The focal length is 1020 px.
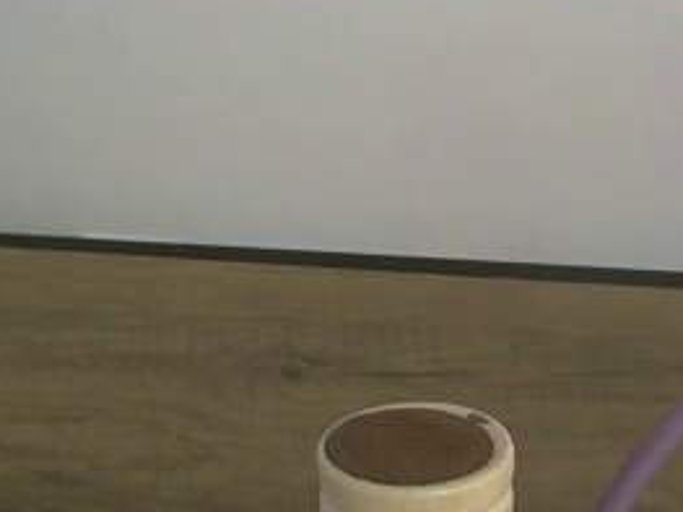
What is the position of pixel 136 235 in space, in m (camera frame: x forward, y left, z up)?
(0.681, 0.134, 0.014)

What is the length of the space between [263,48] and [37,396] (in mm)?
230

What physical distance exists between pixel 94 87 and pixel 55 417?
194mm

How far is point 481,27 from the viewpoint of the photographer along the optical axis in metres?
0.589

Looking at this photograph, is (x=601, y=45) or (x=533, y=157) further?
(x=533, y=157)

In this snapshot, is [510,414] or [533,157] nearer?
[510,414]

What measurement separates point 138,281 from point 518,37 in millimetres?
270

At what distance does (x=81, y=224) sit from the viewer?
2.215 ft

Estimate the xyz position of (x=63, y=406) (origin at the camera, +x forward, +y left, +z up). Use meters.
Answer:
(0.548, 0.145, -0.079)

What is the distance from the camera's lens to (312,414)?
561 mm

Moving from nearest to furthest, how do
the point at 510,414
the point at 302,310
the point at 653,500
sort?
1. the point at 653,500
2. the point at 510,414
3. the point at 302,310

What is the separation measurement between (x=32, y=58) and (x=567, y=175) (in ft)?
1.110

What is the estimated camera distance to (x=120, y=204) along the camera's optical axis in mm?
665

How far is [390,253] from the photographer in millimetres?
699

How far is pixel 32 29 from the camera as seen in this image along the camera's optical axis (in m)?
0.584

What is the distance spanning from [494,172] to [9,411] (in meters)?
0.325

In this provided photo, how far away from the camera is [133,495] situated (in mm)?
510

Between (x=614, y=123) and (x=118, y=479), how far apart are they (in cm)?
36.5

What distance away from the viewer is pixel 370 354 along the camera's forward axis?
1.973 feet

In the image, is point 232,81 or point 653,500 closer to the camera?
point 653,500

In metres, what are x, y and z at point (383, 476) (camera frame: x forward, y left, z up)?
(0.080, -0.003, -0.017)

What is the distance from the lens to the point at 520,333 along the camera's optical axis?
62.6 centimetres

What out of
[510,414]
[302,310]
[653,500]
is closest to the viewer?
[653,500]
